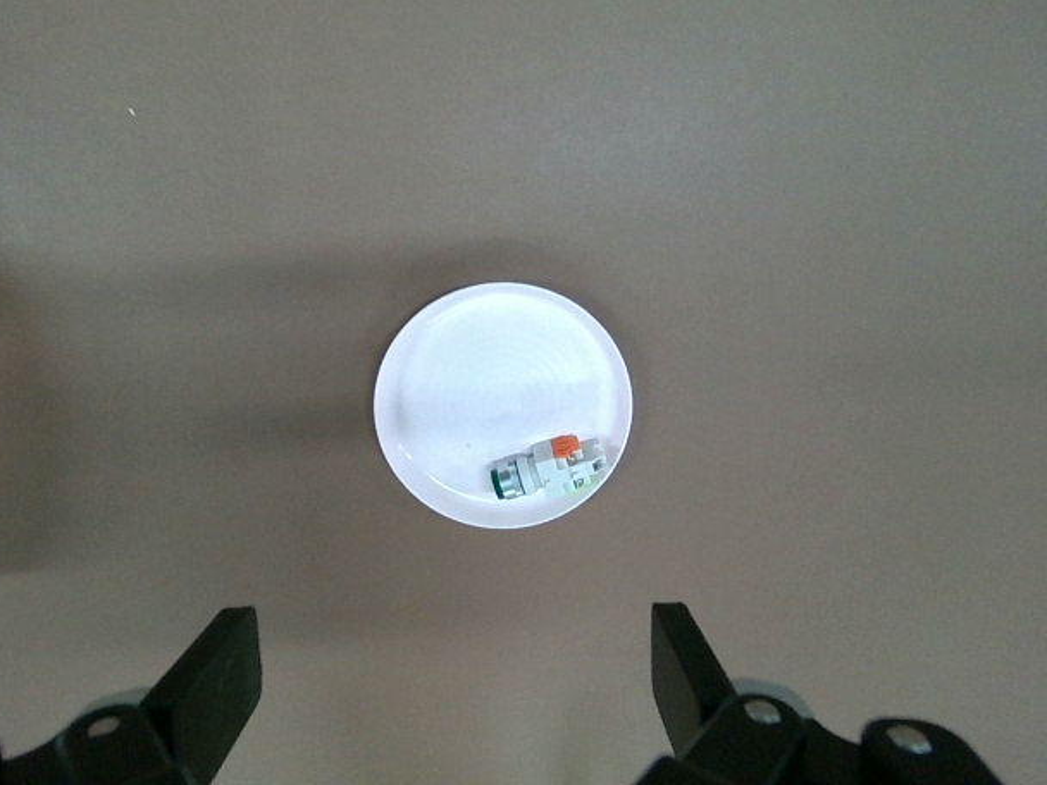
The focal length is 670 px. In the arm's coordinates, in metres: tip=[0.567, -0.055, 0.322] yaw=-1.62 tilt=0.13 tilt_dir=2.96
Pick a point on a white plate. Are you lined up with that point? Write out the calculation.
White plate: at (501, 367)
Spot straight below the gripper: (488, 347)
Offset right in the image ≈ 0.009 m
Offset up in the image ≈ -0.015 m
Image right, in the arm's axes = (cos(yaw), sin(yaw)) = (cos(-1.62), sin(-1.62)) = (-0.049, -0.999)
Image up, in the arm's axes = (-sin(yaw), cos(yaw)) = (0.999, -0.049)
Move = offset right × image right + offset up × image up = 0.009 × (-0.049, -0.999) + (-0.015) × (0.999, -0.049) = (-0.015, -0.008) m
Goal = tip + move = (0.567, -0.055) + (-0.015, -0.008) = (0.552, -0.063) m
Length of the move = √((-0.015)² + (-0.008)²) = 0.017 m
Lined up (within 0.02 m)? 0.017 < 0.02, so yes
